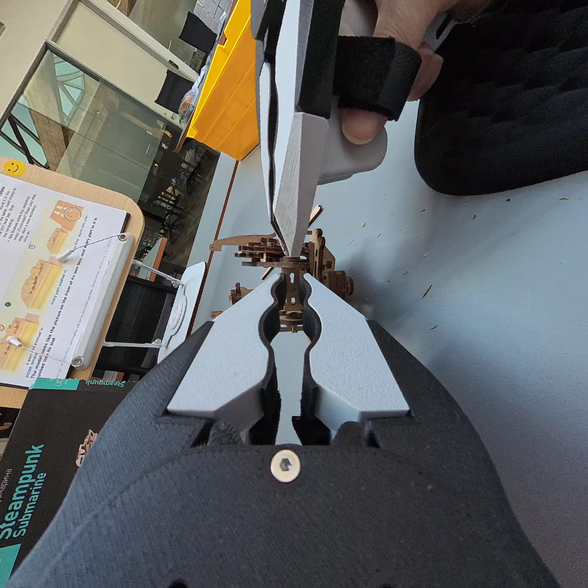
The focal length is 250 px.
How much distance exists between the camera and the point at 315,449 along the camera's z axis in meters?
0.053

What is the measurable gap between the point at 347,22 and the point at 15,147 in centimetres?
478.3

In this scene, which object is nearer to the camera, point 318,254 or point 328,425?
point 328,425

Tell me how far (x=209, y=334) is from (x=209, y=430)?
1.36 inches

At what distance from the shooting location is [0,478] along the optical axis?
9.63 inches

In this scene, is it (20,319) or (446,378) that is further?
(20,319)

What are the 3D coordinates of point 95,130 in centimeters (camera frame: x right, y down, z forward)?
(-279.0, -228.5, 345.4)

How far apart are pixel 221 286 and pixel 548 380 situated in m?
0.364

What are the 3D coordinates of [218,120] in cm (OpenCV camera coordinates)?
(-12.3, -28.0, 39.8)

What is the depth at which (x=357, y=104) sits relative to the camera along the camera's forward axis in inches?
4.10

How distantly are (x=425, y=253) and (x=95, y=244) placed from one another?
1.493 ft

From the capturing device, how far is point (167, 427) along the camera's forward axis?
0.200 ft

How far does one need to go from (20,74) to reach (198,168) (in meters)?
2.272

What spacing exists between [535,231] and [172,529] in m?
0.159

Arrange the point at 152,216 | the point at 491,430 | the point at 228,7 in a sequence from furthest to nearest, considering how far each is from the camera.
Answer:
the point at 152,216, the point at 228,7, the point at 491,430

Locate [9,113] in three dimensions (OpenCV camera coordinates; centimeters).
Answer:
(-337.4, -214.4, 291.7)

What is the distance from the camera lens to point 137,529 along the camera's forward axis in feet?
0.139

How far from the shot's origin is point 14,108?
2.968m

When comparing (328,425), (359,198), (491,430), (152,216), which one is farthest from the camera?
(152,216)

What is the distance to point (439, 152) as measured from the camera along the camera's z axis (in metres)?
0.139

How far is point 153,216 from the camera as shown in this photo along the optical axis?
12.912 ft

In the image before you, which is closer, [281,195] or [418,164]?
[281,195]

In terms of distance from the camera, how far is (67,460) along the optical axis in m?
0.276
